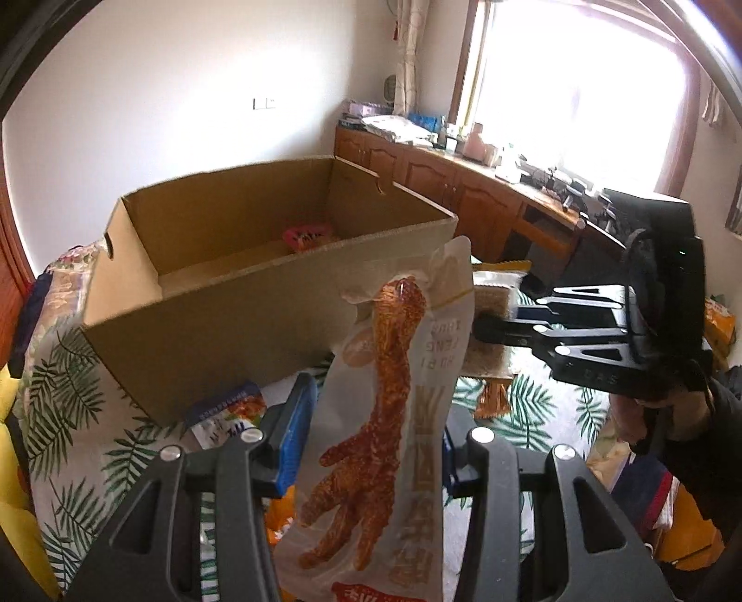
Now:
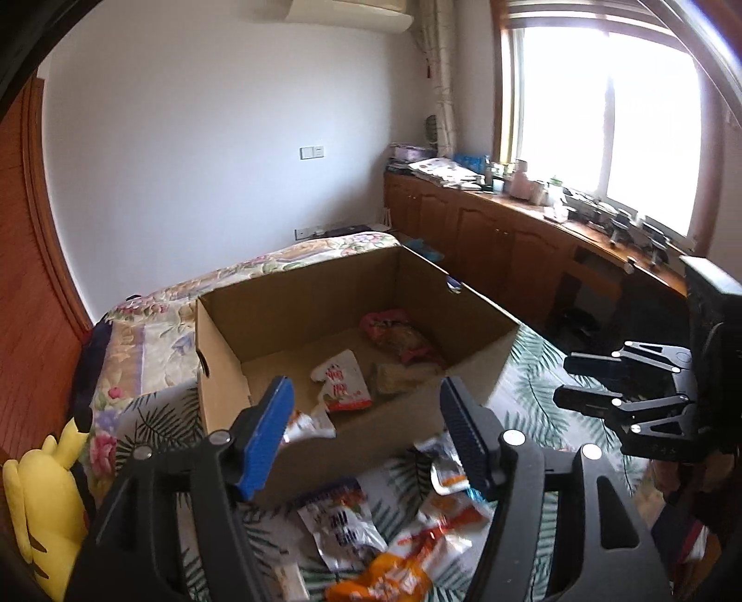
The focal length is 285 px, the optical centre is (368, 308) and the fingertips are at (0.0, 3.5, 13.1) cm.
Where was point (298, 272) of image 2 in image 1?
[225, 174]
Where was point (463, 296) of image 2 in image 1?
[392, 195]
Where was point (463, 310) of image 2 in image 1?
[391, 208]
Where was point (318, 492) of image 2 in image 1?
[216, 403]
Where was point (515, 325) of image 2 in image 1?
[446, 217]
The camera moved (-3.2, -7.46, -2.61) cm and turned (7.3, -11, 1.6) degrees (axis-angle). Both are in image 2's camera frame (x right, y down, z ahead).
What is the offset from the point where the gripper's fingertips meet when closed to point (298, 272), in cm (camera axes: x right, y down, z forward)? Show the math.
In image 1: (225, 174)
Lens distortion: too large to triangulate
Depth ≈ 36.3 cm
Right of the camera ≈ -9.1 cm
Down from the camera ≈ -4.7 cm
Offset = (right, down, depth) - fingertips = (-9.1, -4.7, 36.3) - (0.0, 3.5, 13.1) = (-9.1, -8.2, 23.2) cm
Between the fingers? no
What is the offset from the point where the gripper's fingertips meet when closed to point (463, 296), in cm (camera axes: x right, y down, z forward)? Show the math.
In image 1: (392, 195)
Lens distortion: too large to triangulate
Depth ≈ 33.3 cm
Right of the camera ≈ 11.5 cm
Down from the camera ≈ -1.4 cm
Offset = (right, down, depth) - fingertips = (11.5, -1.4, 33.3) - (0.0, 3.5, 13.1) = (11.5, -4.9, 20.2) cm
Between the fingers? no
